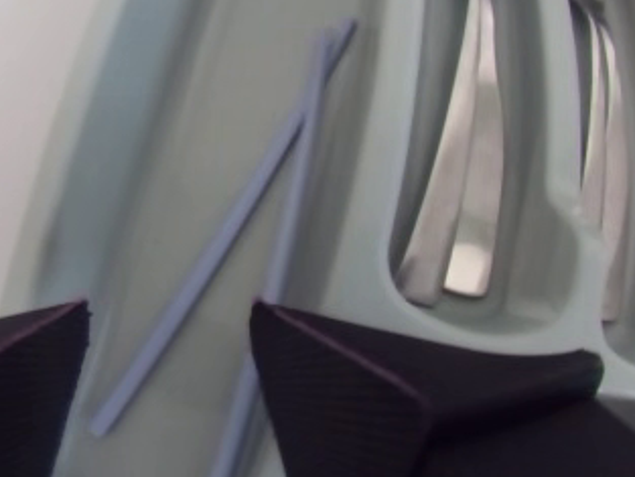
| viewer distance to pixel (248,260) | 0.152 m |
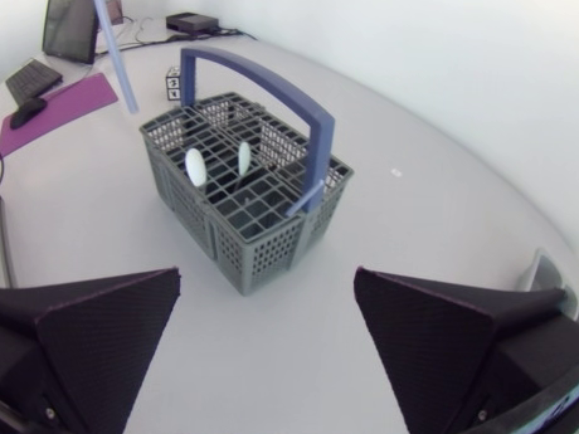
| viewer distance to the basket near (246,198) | 0.263 m |
